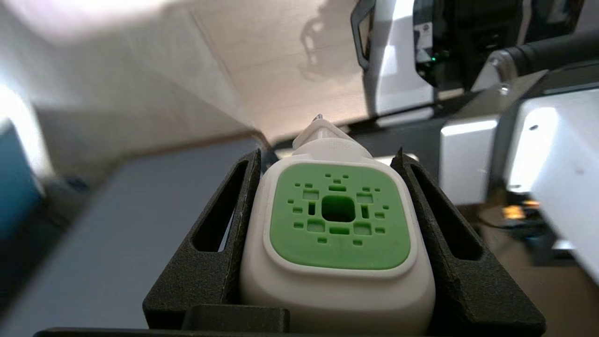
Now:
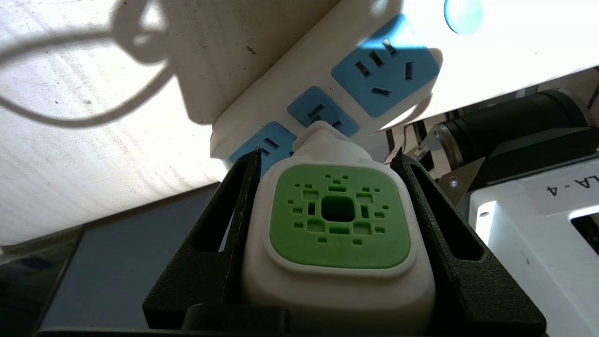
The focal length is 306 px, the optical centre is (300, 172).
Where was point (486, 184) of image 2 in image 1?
[544, 93]
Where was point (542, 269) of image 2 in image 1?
[596, 170]
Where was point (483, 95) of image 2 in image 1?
out of view
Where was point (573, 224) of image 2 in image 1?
out of view
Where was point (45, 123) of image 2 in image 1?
out of view
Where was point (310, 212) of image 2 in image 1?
on the gripper
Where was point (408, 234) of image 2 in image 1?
on the gripper
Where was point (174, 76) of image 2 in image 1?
out of view
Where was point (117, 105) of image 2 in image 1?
out of view
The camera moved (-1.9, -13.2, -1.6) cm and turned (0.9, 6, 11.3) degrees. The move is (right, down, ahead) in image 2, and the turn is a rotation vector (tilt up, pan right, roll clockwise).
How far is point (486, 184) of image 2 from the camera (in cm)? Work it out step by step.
Match in image 1: (544, 93)
Lens distortion: small
With the camera's turn undone = (544, 93) rotated by (-0.9, -6, -11.3) degrees = (477, 64)
Parallax in y = 64 - 184 = -120 px
Pixels from centre = 64 - 172 = -108 px
Depth = (focal length * move down - pixels from centre * move ahead) / parallax = (306 * (-13.2) - (-108) * (-1.6)) / (-120) = (-4039.2 - 172.8) / (-120) = -4212 / (-120) = 35.1 cm
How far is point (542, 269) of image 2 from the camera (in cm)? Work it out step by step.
Match in image 1: (596, 170)
Lens distortion: small
With the camera's turn undone = (596, 170) rotated by (-0.9, -6, -11.3) degrees = (534, 125)
Parallax in y = 125 - 269 = -144 px
Pixels from centre = 125 - 172 = -47 px
Depth = (focal length * move down - pixels from centre * move ahead) / parallax = (306 * (-13.2) - (-47) * (-1.6)) / (-144) = (-4039.2 - 75.2) / (-144) = -4114.4 / (-144) = 28.6 cm
